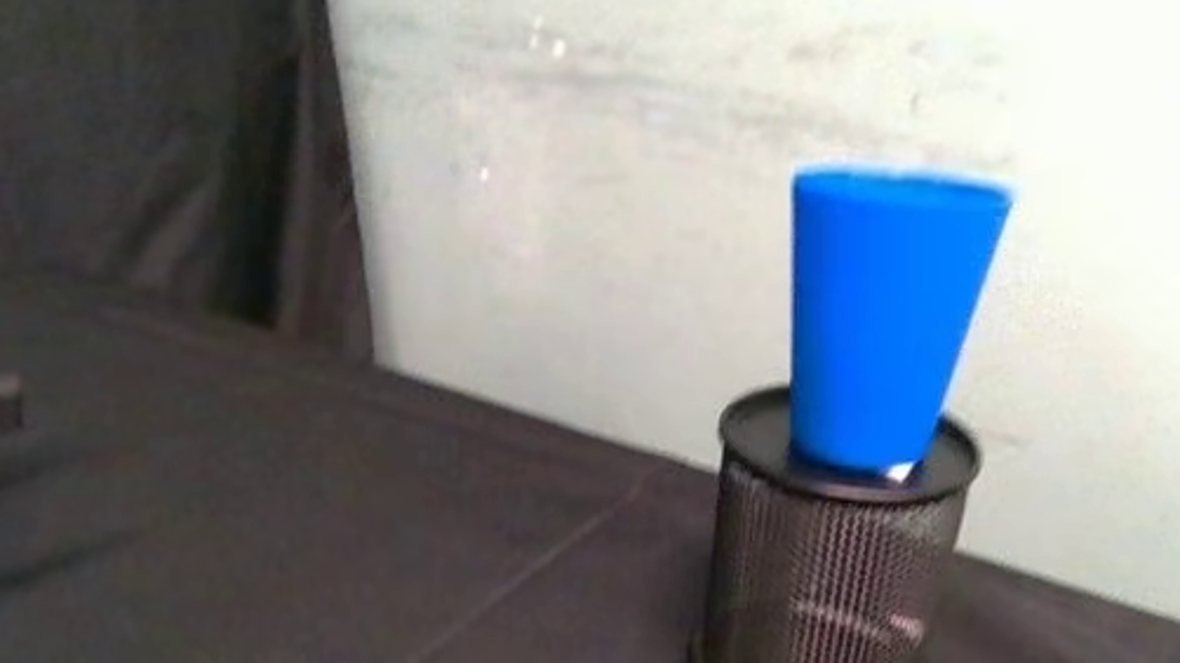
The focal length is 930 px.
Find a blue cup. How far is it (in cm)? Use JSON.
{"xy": [892, 255], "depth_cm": 24.9}
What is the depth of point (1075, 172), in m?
0.585
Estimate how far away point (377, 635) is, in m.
0.347
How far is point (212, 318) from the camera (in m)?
0.656
